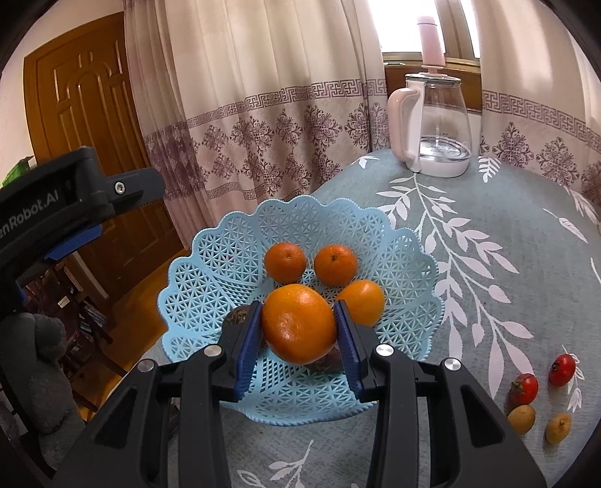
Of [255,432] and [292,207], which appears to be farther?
[292,207]

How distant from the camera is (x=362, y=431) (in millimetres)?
114

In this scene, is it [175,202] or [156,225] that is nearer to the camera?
[175,202]

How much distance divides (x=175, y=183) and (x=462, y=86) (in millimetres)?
1450

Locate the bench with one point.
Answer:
[506,210]

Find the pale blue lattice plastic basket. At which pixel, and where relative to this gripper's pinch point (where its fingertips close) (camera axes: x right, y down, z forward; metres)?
(407, 300), offset (0.085, 0.005, 0.036)

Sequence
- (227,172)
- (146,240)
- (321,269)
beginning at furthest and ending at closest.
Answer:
(146,240) → (227,172) → (321,269)

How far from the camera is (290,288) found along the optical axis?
0.11 metres

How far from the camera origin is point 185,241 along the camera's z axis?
60.45 inches

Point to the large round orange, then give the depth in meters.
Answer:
(298, 329), 0.101 meters

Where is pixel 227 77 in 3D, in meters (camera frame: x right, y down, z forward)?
(-0.288, -0.693, 0.721)

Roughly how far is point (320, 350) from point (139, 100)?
5.096ft

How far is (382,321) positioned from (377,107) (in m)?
0.59

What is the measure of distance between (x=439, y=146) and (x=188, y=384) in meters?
0.48

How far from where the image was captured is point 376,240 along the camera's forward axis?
0.713 feet

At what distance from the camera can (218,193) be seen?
1.17 meters

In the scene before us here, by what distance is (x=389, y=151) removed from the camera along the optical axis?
476 millimetres

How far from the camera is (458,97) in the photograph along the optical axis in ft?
0.89

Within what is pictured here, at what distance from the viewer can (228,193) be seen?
46.70 inches

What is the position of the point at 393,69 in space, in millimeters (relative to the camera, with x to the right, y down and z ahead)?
(256, -485, 449)
